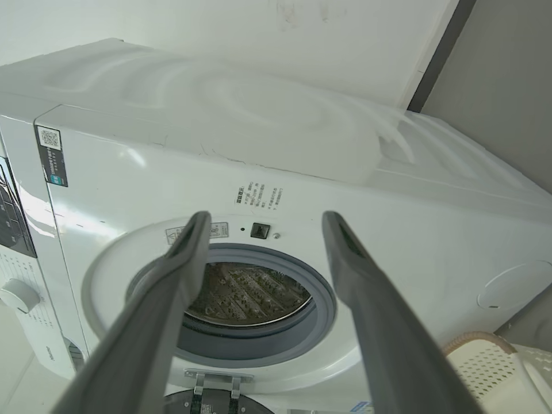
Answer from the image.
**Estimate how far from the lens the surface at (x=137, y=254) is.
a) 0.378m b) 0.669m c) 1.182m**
a) 0.378m

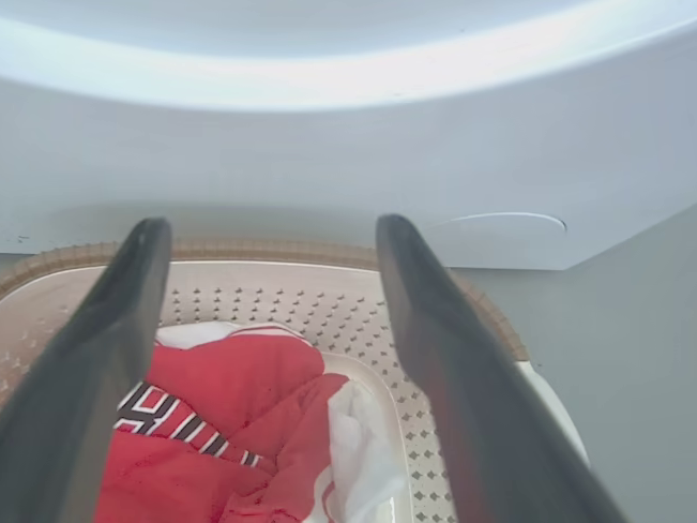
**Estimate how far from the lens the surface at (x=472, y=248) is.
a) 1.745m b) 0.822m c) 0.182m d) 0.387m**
d) 0.387m

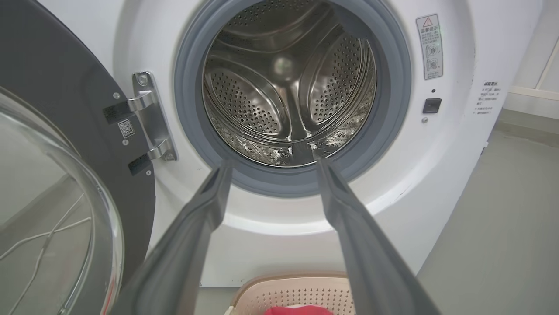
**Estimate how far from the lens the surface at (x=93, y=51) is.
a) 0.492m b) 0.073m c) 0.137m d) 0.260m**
d) 0.260m

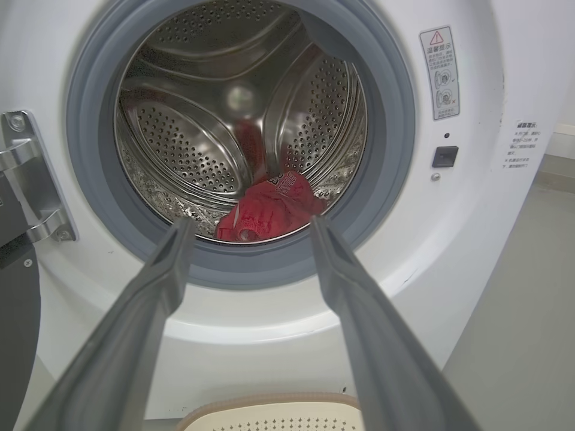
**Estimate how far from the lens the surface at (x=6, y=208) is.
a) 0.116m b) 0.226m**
b) 0.226m

